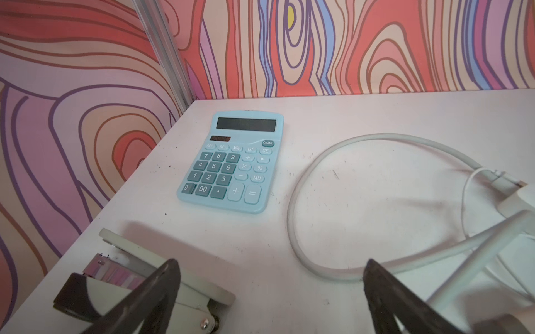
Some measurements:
how far to the blue calculator near (x=231, y=162) from the fingertips 170 mm in a straight line.
